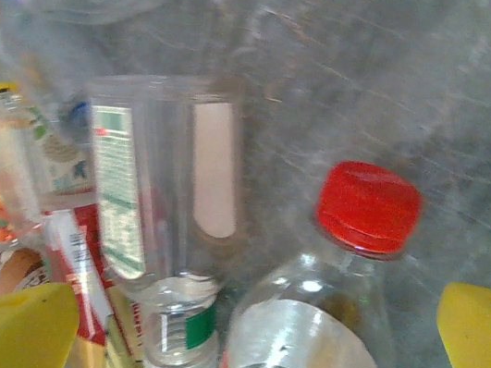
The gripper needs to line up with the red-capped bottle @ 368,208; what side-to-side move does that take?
0.03 meters to the right.

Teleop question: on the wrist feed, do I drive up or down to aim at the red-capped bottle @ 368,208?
Up.

